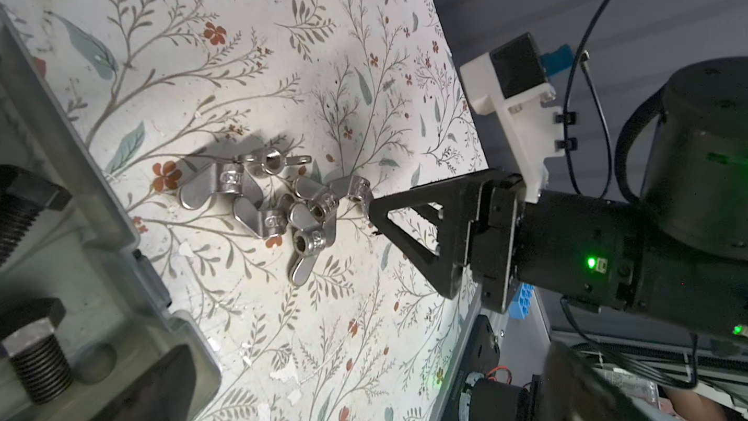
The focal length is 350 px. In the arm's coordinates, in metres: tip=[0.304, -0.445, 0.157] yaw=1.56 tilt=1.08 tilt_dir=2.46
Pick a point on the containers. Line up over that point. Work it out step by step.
Containers: pixel (80, 155)
Spot straight below the gripper: (160, 327)
Offset right in the image ≈ -0.055 m
Offset up in the image ≈ 0.060 m
Image right, in the arm's axes = (cos(yaw), sin(yaw)) = (cos(1.56), sin(1.56)) = (0.011, 1.000)
Image up, in the arm's axes = (-sin(yaw), cos(yaw)) = (-1.000, 0.011)
Move = offset right × image right + offset up × image up = -0.055 × (0.011, 1.000) + 0.060 × (-1.000, 0.011) = (-0.061, -0.054) m
Goal = tip + move = (0.304, -0.445) + (-0.061, -0.054) = (0.243, -0.499) m
Length of the move = √((-0.061)² + (-0.054)²) = 0.081 m
Lined up to begin with (within 0.02 m)? 0.081 ≥ 0.02, so no
